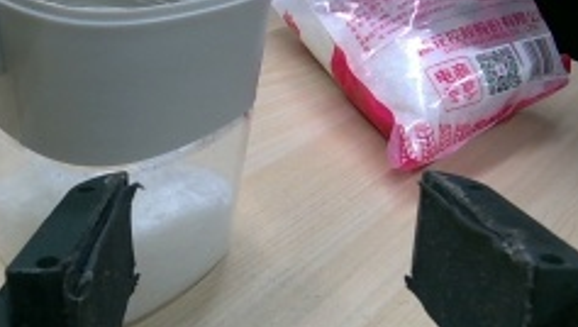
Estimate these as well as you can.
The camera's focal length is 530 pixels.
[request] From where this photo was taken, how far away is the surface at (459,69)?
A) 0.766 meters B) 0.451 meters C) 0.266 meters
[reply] C
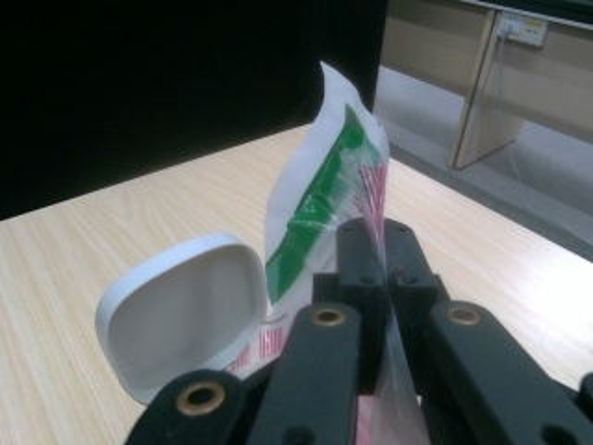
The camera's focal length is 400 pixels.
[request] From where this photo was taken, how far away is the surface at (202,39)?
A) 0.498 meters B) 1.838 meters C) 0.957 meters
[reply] C
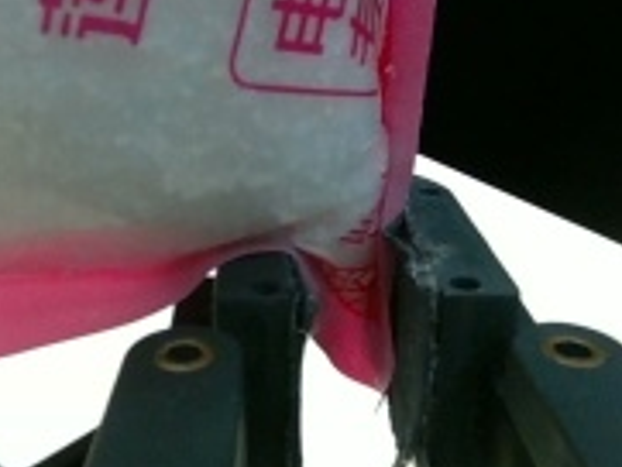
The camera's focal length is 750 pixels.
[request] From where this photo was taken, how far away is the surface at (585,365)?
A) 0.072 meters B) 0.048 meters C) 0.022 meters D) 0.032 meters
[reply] A
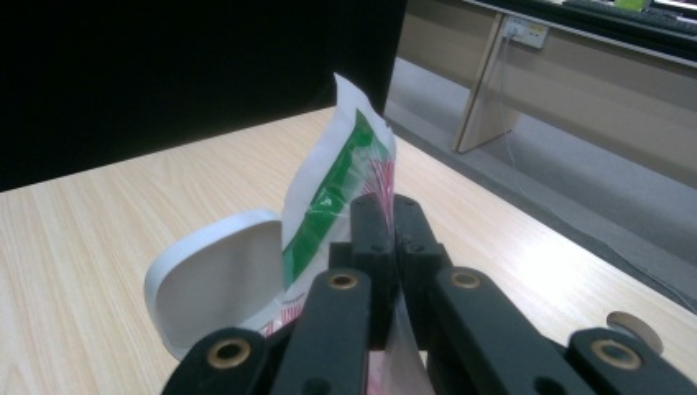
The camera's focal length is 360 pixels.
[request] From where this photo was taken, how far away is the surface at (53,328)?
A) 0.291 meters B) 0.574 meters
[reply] A
